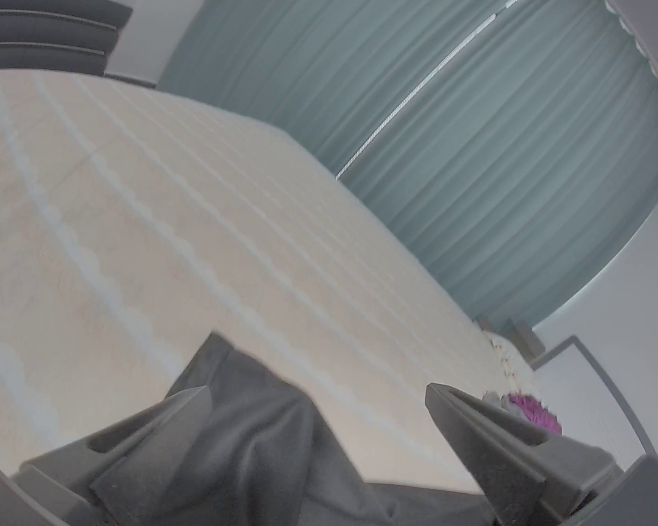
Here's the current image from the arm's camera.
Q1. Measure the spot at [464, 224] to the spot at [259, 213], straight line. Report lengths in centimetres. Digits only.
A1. 132.7

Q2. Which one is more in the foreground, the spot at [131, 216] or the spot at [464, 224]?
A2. spot at [131, 216]

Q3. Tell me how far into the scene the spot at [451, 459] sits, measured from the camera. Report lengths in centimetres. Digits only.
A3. 23.7

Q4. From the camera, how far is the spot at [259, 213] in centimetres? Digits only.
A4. 33.3

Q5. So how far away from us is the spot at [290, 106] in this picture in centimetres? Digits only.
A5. 128.3

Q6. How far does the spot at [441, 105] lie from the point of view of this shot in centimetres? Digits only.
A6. 110.9

